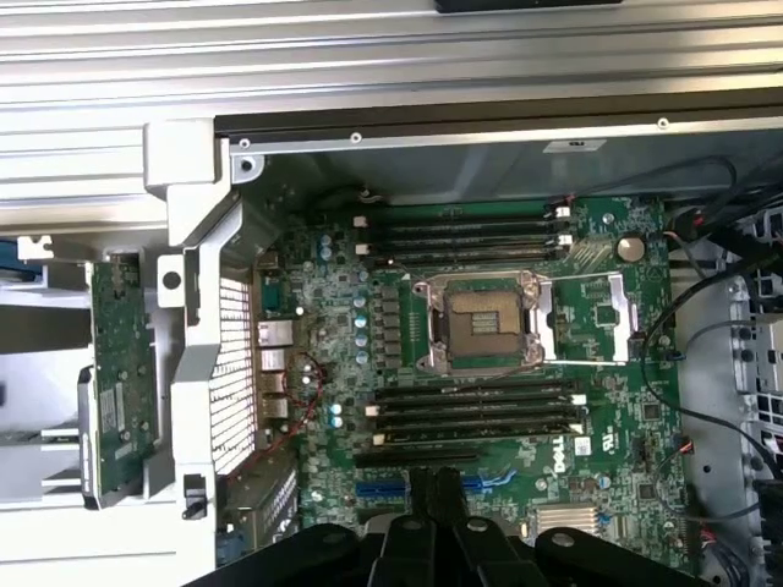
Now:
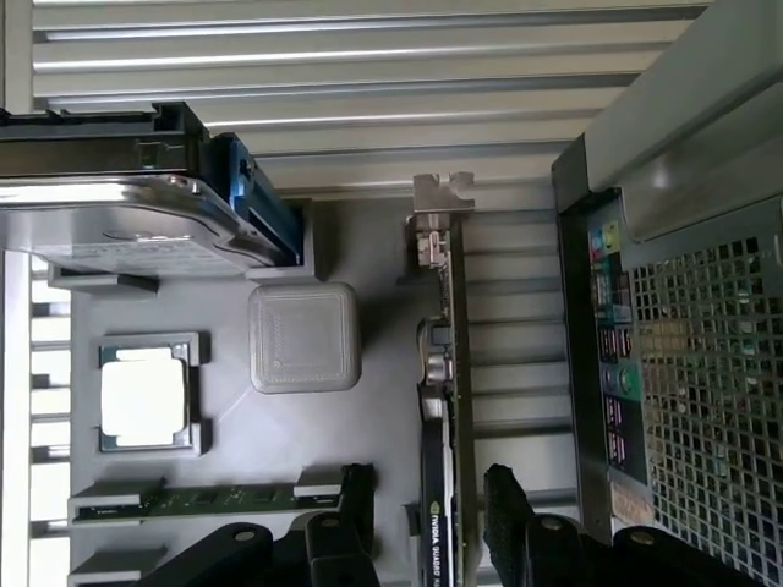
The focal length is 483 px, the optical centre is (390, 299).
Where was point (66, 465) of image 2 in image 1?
out of view
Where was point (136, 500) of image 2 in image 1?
out of view
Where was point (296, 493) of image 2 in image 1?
[45, 434]
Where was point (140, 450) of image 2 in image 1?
out of view
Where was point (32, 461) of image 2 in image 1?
out of view
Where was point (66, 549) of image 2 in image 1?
out of view
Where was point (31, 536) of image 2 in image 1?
out of view
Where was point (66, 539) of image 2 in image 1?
out of view
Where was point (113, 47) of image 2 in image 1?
out of view
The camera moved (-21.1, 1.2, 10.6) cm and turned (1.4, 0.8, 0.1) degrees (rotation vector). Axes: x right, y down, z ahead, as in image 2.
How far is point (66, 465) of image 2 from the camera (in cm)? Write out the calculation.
Match in image 1: out of view, so can't triangulate
Depth by eye ≈ 26.5 cm
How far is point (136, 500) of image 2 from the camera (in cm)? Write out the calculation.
Match in image 1: out of view, so can't triangulate
Depth by eye ≈ 23.3 cm
